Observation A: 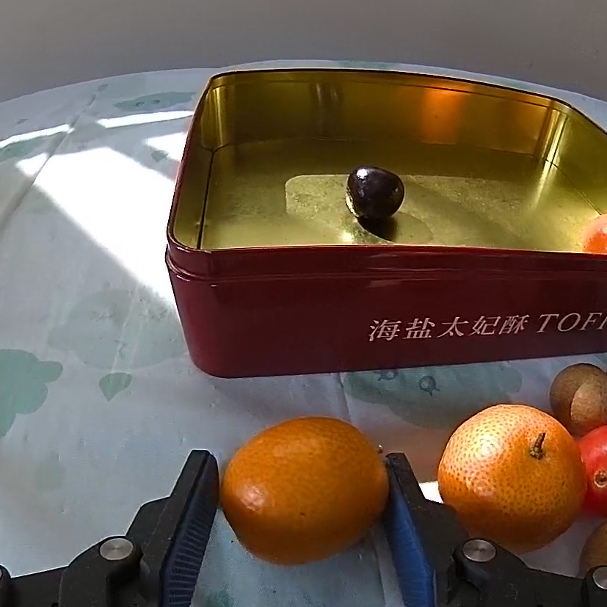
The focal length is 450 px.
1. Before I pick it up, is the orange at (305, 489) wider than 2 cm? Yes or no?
yes
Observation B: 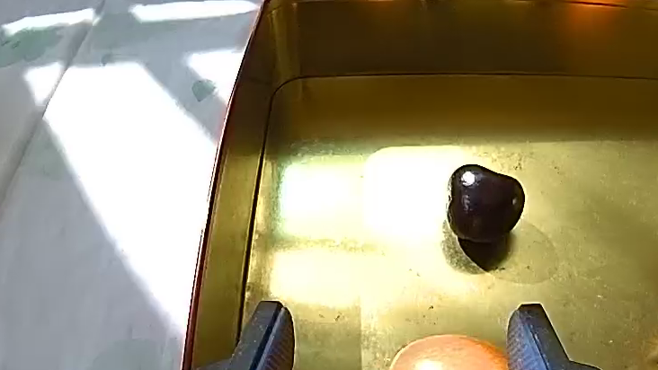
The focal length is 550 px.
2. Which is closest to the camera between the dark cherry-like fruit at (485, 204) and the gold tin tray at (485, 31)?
dark cherry-like fruit
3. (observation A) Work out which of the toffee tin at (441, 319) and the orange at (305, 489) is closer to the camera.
orange
